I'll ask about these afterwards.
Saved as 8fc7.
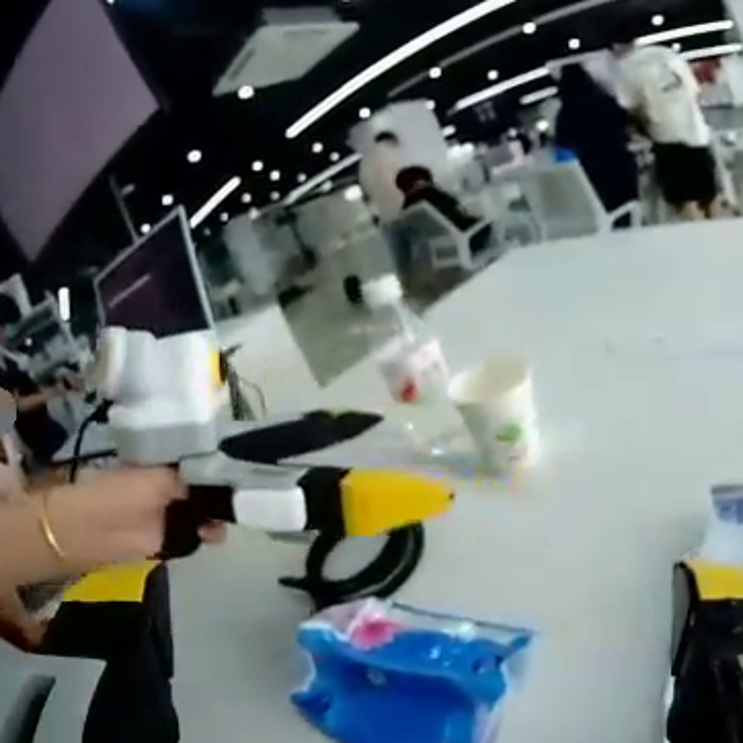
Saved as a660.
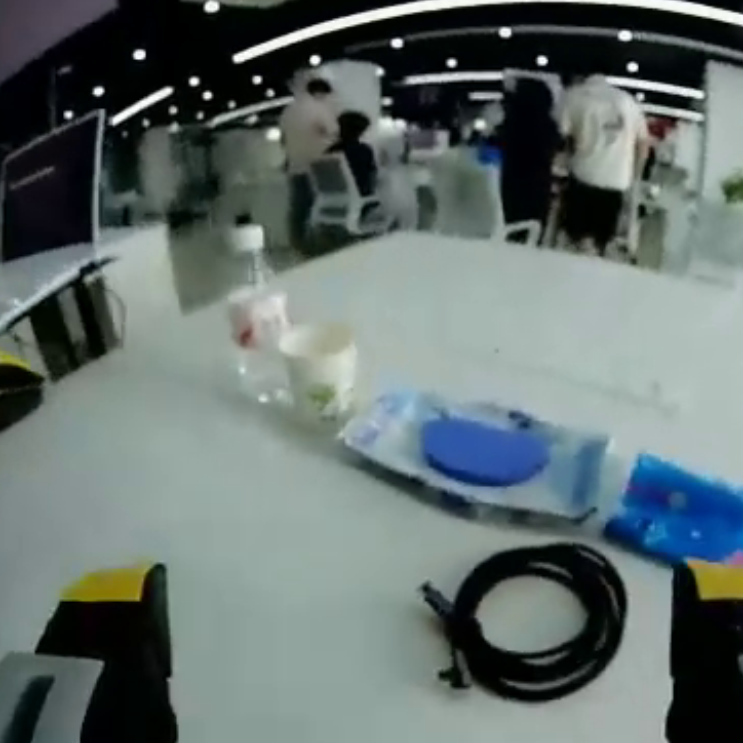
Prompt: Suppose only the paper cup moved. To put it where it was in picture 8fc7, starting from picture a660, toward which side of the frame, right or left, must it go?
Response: right

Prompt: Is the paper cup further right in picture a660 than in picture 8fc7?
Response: no

